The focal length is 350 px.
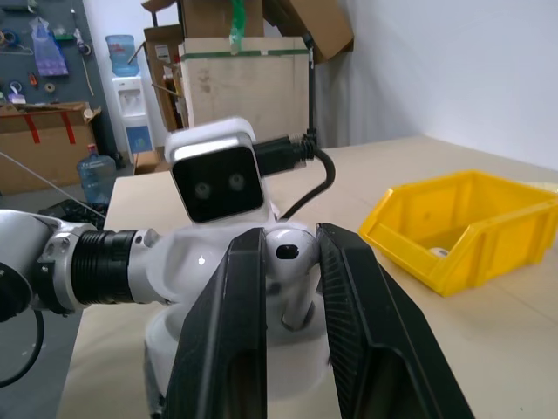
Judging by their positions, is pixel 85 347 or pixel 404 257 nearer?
pixel 85 347

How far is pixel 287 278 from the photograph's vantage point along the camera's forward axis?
9.6 cm

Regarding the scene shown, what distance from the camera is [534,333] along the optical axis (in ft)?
0.92

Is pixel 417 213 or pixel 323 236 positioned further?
pixel 417 213

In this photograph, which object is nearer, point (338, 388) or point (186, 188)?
point (338, 388)

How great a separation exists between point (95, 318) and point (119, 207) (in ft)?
0.98

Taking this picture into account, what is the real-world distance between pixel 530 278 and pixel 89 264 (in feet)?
1.30

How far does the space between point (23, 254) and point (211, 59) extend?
1107 mm

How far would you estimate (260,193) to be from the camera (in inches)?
6.92

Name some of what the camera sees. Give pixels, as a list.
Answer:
- water dispenser [131,97]

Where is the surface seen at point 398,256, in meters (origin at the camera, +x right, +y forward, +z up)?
(0.124, 0.351, -0.048)

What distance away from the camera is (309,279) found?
10.1 cm

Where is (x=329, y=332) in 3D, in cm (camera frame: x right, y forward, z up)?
(1.2, 7.8, -2.8)

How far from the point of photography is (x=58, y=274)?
0.746ft

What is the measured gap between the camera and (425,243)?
0.42 m

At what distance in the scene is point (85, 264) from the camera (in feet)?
0.77

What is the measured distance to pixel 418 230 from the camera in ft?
1.36

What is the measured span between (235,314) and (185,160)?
0.361 ft
